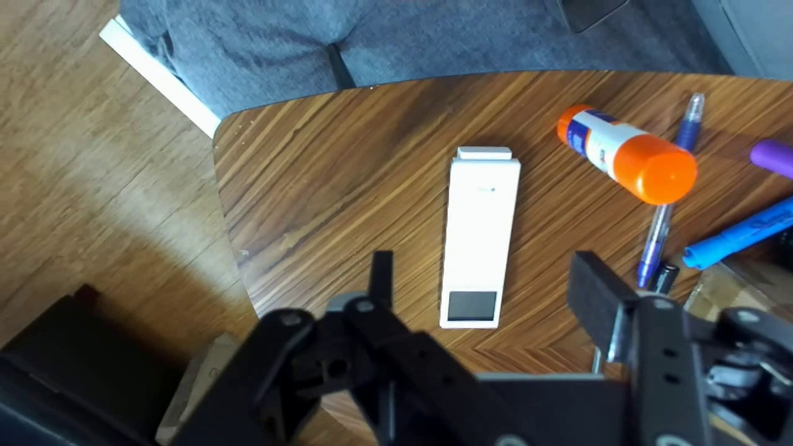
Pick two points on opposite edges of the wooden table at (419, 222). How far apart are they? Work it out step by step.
True span ≈ 35.9 cm
Edges: (225, 222), (733, 222)
Span in the image = 733 - 225 = 508 px
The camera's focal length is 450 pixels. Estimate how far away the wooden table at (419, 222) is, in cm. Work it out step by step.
Distance from the camera = focal length · true span / span in the image = 450 · 35.9 / 508 = 31.8 cm
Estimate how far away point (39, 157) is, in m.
1.26
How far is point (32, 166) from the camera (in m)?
1.27
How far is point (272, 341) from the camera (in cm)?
10.5
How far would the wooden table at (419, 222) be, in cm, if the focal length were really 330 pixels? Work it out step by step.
Distance from the camera = focal length · true span / span in the image = 330 · 35.9 / 508 = 23.3 cm
